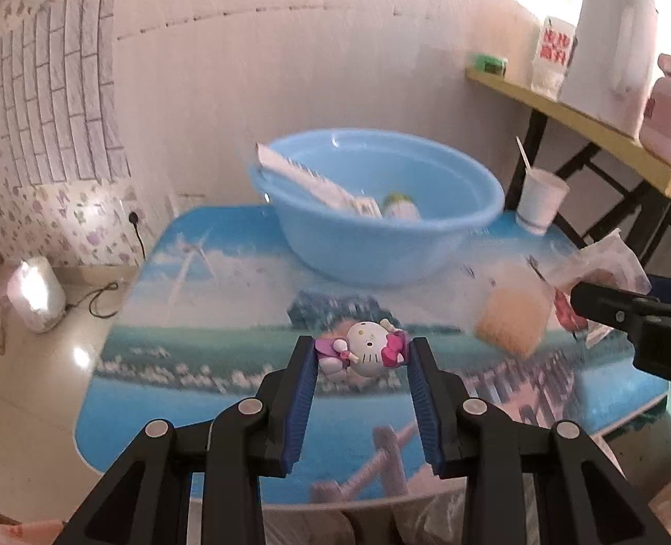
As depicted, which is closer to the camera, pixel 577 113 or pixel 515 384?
pixel 515 384

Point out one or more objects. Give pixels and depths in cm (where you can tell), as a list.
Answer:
- small green-topped bottle (400, 208): 33.4 cm
- Hello Kitty figurine (366, 349): 11.4 cm
- white paper cup (540, 201): 37.4 cm
- white kettle (613, 53)
- white packet (312, 180): 28.8 cm
- higher yellow table (598, 131): 25.7 cm

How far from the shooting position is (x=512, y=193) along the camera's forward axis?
0.709m

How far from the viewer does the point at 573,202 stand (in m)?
0.526

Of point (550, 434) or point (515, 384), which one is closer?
point (550, 434)

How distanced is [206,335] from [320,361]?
17.4cm

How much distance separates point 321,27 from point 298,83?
145mm

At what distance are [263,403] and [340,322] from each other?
195mm

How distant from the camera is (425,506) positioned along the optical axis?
157 millimetres

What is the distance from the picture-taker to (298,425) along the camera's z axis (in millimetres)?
82

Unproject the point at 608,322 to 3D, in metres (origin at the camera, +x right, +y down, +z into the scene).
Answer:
(0.127, 0.025, 0.108)

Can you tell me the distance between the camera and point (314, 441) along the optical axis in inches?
7.43

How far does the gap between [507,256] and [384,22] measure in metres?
0.574

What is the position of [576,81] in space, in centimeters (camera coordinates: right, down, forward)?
(32.1, -26.1, 28.1)

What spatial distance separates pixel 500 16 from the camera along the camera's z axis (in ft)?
1.629

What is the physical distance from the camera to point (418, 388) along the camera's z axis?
0.319 ft

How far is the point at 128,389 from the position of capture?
204mm

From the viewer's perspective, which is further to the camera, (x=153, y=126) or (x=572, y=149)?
(x=153, y=126)
